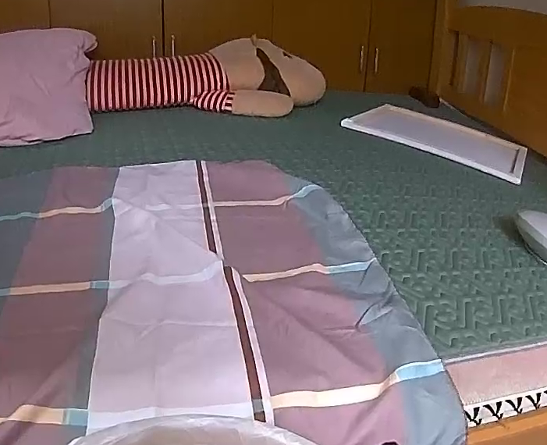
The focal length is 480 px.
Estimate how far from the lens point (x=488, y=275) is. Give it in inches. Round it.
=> Approximately 26 inches.
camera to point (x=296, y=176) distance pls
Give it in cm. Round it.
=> About 92 centimeters.
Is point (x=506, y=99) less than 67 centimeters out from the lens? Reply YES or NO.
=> NO
